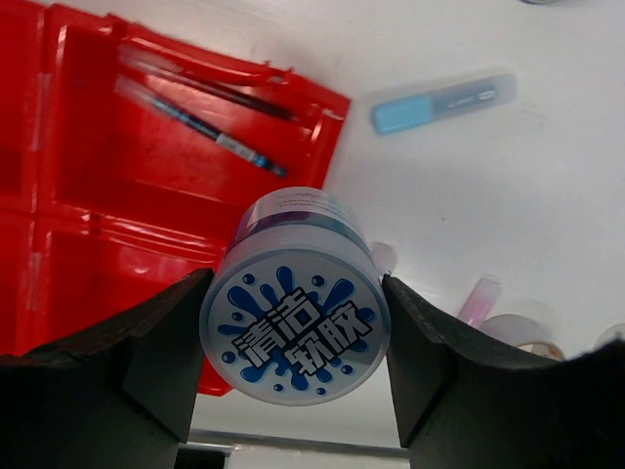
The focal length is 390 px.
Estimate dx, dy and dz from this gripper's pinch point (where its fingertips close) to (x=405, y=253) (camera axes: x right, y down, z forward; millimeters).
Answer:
(92, -2, 206)

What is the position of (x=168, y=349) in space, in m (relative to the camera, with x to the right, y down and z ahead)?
(-0.038, 0.029, 0.100)

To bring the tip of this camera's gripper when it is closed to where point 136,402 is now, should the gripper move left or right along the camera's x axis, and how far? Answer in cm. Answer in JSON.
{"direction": "left", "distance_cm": 3.2}

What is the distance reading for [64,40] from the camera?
206mm

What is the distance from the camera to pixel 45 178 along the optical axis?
0.755 feet

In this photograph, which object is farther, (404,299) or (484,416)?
(404,299)

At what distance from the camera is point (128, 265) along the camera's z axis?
33.5 centimetres

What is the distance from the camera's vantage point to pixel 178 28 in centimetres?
27.7

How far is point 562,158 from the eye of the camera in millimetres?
337

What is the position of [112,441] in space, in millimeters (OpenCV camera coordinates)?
(-39, 40, 75)

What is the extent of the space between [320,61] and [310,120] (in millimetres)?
49

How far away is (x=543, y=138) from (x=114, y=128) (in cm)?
35.2

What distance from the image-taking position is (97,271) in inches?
12.70

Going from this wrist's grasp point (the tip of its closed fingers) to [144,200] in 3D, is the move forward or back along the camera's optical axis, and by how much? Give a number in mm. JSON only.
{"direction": "forward", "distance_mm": 131}

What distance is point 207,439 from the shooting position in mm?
413

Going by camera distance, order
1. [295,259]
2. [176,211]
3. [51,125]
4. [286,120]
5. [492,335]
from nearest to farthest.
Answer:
[295,259] → [51,125] → [176,211] → [286,120] → [492,335]

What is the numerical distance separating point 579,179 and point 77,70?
403mm

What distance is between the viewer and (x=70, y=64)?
0.217m

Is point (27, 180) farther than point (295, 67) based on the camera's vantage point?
No

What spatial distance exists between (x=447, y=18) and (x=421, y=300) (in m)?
0.269

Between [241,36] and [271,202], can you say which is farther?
[241,36]

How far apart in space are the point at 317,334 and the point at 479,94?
0.262 meters

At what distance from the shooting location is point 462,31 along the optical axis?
0.294 meters

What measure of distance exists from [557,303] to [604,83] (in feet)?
0.687

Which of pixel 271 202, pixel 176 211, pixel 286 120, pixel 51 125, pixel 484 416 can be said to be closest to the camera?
pixel 484 416

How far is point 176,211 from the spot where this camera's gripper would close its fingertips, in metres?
0.162

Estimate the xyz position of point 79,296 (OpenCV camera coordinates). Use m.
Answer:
(-0.184, 0.046, 0.300)
